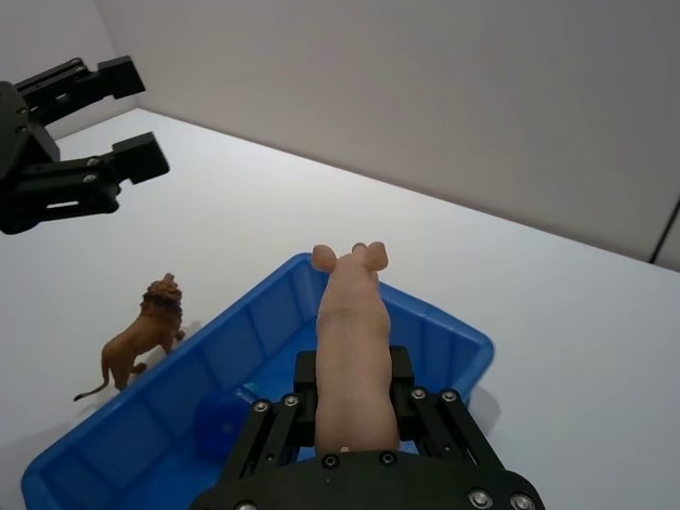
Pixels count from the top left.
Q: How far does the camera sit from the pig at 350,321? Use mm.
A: About 159 mm from the camera.
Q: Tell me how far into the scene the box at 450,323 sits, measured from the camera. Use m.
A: 0.289 m.
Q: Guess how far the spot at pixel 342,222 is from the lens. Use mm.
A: 515 mm, roughly.
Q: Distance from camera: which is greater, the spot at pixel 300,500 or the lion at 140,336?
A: The lion at 140,336 is the farther one.
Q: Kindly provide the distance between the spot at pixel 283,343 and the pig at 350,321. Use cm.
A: About 22.9 cm, straight-line.
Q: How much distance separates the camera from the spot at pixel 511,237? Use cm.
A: I'd say 45.9 cm.
